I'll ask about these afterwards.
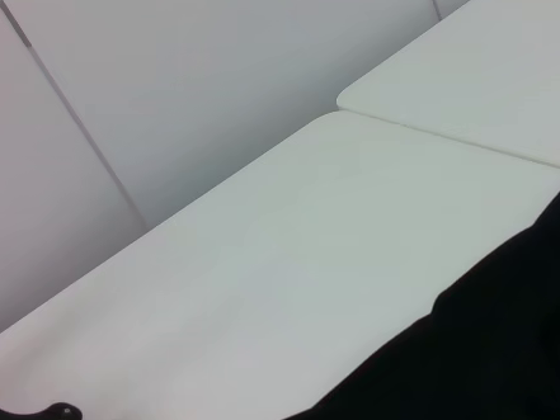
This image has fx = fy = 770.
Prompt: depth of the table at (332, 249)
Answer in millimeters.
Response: 548 mm

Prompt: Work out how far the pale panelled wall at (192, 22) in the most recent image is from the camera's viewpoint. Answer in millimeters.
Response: 723 mm

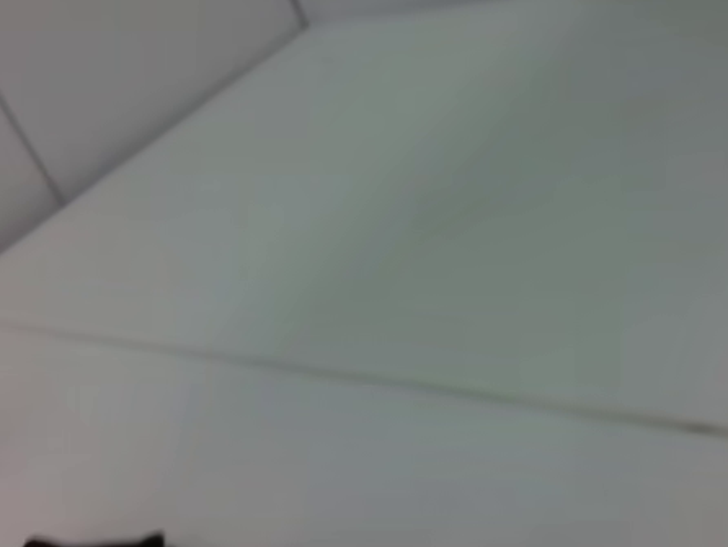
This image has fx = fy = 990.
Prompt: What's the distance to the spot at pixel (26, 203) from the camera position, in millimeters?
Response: 984 mm

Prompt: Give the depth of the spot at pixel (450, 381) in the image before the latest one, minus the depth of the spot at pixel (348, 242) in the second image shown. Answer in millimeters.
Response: -327 mm

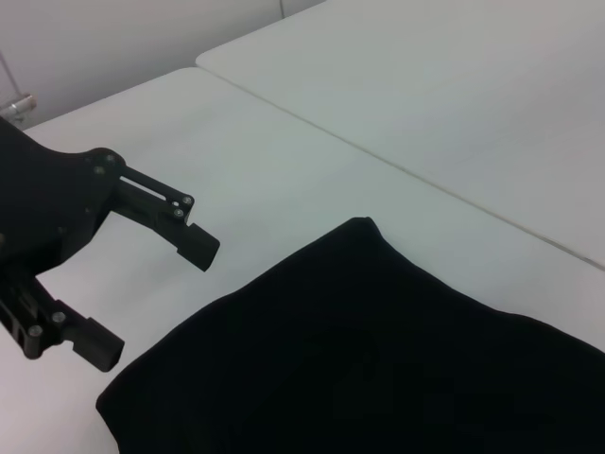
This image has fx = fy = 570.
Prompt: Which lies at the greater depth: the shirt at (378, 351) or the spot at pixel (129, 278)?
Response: the spot at pixel (129, 278)

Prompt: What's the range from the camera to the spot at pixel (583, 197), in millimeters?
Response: 453 mm

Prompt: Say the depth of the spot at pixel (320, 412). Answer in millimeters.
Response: 327 mm

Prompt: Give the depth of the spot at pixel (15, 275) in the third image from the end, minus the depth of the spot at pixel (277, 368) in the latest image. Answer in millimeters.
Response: 373 mm

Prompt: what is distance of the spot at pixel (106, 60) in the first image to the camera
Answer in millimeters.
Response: 703 mm

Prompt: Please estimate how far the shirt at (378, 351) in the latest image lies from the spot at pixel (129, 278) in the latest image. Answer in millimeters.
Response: 208 mm

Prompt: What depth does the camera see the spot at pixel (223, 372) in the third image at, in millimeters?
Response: 354 mm

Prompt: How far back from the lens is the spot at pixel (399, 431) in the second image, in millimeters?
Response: 510 mm

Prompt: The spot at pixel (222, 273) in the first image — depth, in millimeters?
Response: 585 mm

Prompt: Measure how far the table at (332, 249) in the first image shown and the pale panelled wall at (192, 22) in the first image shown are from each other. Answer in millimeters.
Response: 294 mm

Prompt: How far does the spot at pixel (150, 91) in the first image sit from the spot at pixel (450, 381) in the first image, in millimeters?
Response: 448 mm

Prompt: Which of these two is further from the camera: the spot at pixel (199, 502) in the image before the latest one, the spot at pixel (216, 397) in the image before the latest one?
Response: the spot at pixel (216, 397) in the image before the latest one

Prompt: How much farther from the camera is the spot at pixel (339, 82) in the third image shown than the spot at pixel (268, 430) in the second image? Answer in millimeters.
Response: 118 mm

